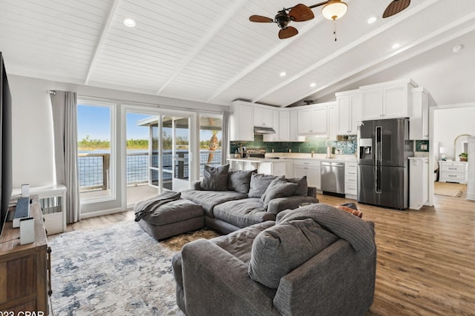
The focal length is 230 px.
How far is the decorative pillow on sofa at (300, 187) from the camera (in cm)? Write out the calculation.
Edges: (286, 180), (307, 180)
Actual size ≈ 30.0 cm
Size in pixels = 307 - 286 = 21 px
Depth = focal length × actual size / size in pixels = 230 × 30.0 / 21 = 328.6 cm
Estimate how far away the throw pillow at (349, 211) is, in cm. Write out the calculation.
Edges: (336, 206), (362, 215)
Actual size ≈ 24.8 cm
Size in pixels = √((362 - 336)² + (215 - 206)²) = 28 px
Depth = focal length × actual size / size in pixels = 230 × 24.8 / 28 = 203.7 cm
